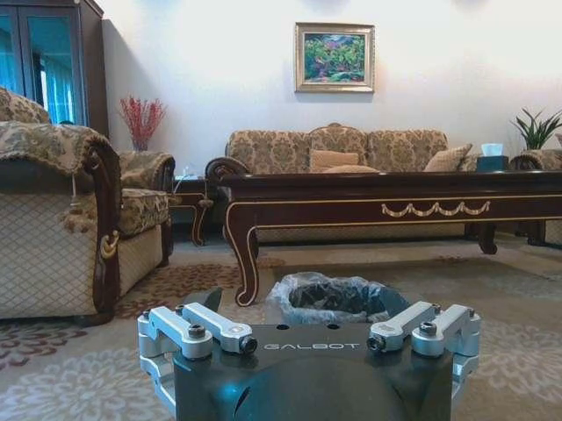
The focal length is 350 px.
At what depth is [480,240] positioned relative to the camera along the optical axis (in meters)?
2.214

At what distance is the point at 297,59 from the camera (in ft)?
11.018

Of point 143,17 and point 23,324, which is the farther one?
point 143,17

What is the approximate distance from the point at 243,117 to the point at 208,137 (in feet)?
1.295

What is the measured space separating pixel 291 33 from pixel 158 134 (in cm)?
161.4

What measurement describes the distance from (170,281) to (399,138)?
8.045 feet

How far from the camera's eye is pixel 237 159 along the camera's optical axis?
3.059 m

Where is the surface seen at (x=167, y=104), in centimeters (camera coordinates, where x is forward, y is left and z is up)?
(330.4, 110.2, 106.3)

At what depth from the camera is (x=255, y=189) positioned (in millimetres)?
1310

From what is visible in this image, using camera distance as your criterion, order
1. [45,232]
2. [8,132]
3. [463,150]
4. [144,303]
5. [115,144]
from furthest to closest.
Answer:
[115,144], [463,150], [144,303], [45,232], [8,132]

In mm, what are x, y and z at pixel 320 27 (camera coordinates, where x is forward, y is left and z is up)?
(3335, -368, 1826)

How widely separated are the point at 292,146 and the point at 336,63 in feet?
3.319

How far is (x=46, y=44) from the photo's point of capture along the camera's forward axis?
9.318 feet

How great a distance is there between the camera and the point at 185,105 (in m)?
3.319

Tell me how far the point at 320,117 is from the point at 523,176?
7.630ft

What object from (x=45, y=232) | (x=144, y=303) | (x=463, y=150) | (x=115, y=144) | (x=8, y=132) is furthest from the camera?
(x=115, y=144)

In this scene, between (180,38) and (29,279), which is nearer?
(29,279)

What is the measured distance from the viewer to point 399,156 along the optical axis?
3174 mm

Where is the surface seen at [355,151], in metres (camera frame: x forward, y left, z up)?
(3.181, -0.672, 0.591)

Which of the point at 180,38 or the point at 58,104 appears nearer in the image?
the point at 58,104

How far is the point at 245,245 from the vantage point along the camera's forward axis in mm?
1339

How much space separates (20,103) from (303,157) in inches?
81.58

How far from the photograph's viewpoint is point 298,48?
3350mm
